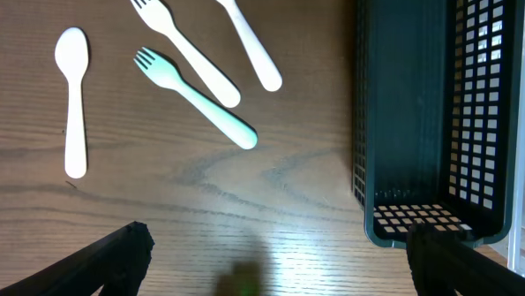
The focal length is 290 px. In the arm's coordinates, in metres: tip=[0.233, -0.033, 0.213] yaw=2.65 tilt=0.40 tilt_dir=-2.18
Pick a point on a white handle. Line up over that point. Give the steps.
White handle: pixel (221, 87)
Spot straight below the gripper: (264, 155)
Offset right in the picture ~ -0.047 m
Offset up in the picture ~ 0.075 m
Picture right, in the arm's axes = (cos(yaw), sin(yaw)) = (cos(2.65), sin(2.65)) = (-0.882, 0.472)
Picture up, in the arm's axes = (-sin(yaw), cos(yaw)) = (-0.472, -0.882)
Move = offset right * picture right + offset up * picture up = -0.047 * (-0.882, 0.472) + 0.075 * (-0.472, -0.882) = (0.006, -0.088) m
Goal = tip + move = (0.233, -0.033) + (0.006, -0.088) = (0.239, -0.121) m
Distance to move = sqrt(0.006**2 + (-0.088)**2) = 0.088 m
Lined up to begin with (within 0.02 m)? 0.088 >= 0.02, so no
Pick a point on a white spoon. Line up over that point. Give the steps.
White spoon: pixel (72, 56)
Spot straight below the gripper: (264, 155)
Offset right in the picture ~ -0.204 m
Offset up in the picture ~ 0.106 m
Picture right, in the arm's axes = (cos(yaw), sin(yaw)) = (cos(2.65), sin(2.65)) = (-0.882, 0.472)
Picture up, in the arm's axes = (-sin(yaw), cos(yaw)) = (-0.472, -0.882)
Move = offset right * picture right + offset up * picture up = -0.204 * (-0.882, 0.472) + 0.106 * (-0.472, -0.882) = (0.130, -0.190) m
Goal = tip + move = (0.233, -0.033) + (0.130, -0.190) = (0.363, -0.223) m
Distance to move = sqrt(0.130**2 + (-0.190)**2) = 0.230 m
Lined up to begin with (within 0.02 m)? 0.230 >= 0.02, so no
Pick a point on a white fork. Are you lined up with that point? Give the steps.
White fork: pixel (153, 11)
Spot straight below the gripper: (264, 155)
Offset right in the picture ~ -0.117 m
Offset up in the picture ~ 0.152 m
Picture right, in the arm's axes = (cos(yaw), sin(yaw)) = (cos(2.65), sin(2.65)) = (-0.882, 0.472)
Picture up, in the arm's axes = (-sin(yaw), cos(yaw)) = (-0.472, -0.882)
Move = offset right * picture right + offset up * picture up = -0.117 * (-0.882, 0.472) + 0.152 * (-0.472, -0.882) = (0.031, -0.189) m
Goal = tip + move = (0.233, -0.033) + (0.031, -0.189) = (0.264, -0.222) m
Distance to move = sqrt(0.031**2 + (-0.189)**2) = 0.192 m
Lined up (within 0.02 m)? 0.192 >= 0.02, so no
